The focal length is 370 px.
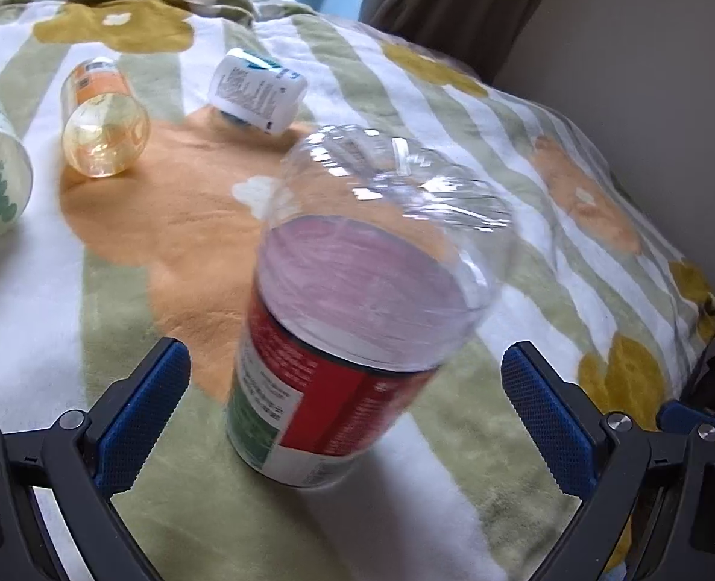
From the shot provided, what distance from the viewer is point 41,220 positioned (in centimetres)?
14.6

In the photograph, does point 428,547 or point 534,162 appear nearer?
point 428,547

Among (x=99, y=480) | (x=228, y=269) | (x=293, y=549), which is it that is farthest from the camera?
(x=228, y=269)

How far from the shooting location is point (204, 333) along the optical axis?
0.517ft

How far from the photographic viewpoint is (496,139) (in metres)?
0.51

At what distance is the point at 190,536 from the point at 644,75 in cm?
123.5

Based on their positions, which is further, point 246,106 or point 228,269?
point 246,106

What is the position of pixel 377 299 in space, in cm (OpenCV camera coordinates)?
(0.4, 0.2, 7.3)

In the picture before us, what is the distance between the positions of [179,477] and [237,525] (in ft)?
0.09

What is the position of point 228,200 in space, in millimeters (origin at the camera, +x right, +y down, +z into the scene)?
(-83, -56, 224)

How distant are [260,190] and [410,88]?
0.36 meters

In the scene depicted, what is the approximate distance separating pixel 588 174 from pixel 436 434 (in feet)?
2.27

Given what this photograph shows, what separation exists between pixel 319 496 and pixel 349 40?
2.022 feet

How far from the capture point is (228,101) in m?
0.27

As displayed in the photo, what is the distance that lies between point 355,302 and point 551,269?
0.987 ft

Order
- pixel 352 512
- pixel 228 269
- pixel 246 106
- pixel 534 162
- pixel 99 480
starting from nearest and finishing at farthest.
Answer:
pixel 99 480 → pixel 352 512 → pixel 228 269 → pixel 246 106 → pixel 534 162

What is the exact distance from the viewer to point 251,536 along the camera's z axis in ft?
0.36

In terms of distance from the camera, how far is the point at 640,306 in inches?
14.16

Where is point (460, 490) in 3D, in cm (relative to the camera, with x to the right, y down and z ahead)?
(4.7, 9.4, 15.0)

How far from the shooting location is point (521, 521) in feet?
0.49

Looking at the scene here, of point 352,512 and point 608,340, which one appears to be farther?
point 608,340

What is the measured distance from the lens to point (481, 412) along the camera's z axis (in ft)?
0.60

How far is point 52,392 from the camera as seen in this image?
0.10 metres
